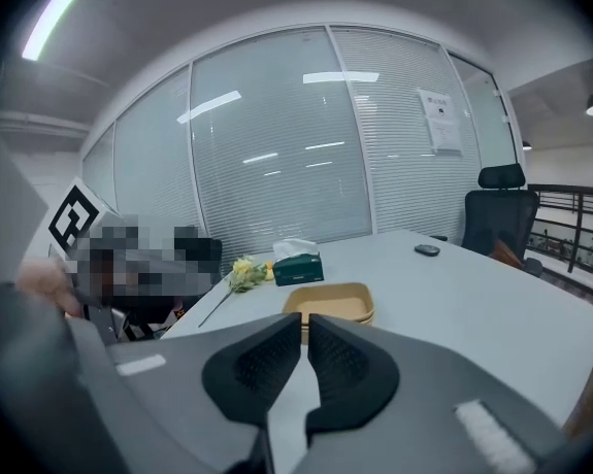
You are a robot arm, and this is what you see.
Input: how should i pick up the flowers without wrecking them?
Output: grip them gently by the stem and keep pressure off the petals.
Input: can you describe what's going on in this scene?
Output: it's a wide fisheye view of an office-like space, with a white table in front of a row of glass partitions with blinds. a few things are sitting on the table, including a tissue box, some yellow flowers and a tan basket or tray. a dark gripper shows at the bottom, and there's a black office chair off to the right.
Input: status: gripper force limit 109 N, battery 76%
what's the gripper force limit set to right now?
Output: 109 N
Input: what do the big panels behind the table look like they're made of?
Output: they look like glass set in thin frames, with blinds behind them.
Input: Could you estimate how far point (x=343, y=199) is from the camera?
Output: The range from the camera to point (x=343, y=199) is 86.5 cm.
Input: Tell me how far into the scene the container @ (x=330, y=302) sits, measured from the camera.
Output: The container @ (x=330, y=302) is at a depth of 34.4 cm.
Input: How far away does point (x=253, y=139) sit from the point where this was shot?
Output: Relative to the camera, point (x=253, y=139) sits at a depth of 83.6 cm.
